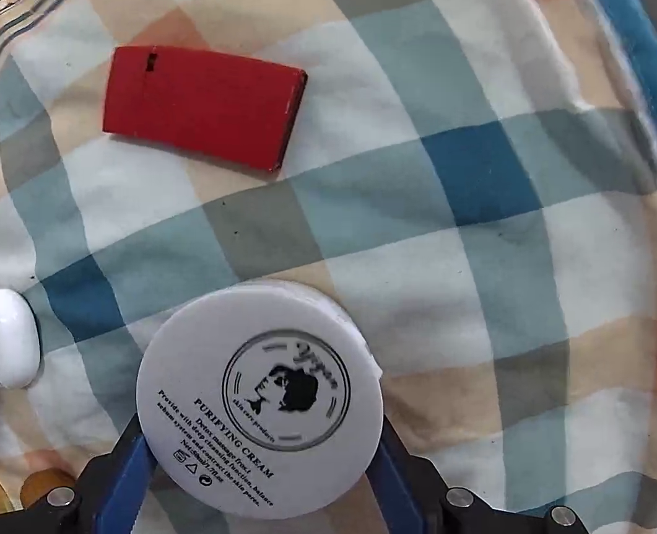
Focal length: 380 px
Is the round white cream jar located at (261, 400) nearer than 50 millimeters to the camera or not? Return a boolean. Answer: False
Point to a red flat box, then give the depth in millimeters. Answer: (204, 106), 107 millimeters
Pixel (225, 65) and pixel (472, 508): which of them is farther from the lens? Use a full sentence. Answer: Of pixel (225, 65) and pixel (472, 508), the one with the larger depth is pixel (225, 65).
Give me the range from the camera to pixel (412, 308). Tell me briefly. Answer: Along the camera's viewing axis, pixel (412, 308) is 115 millimeters out.
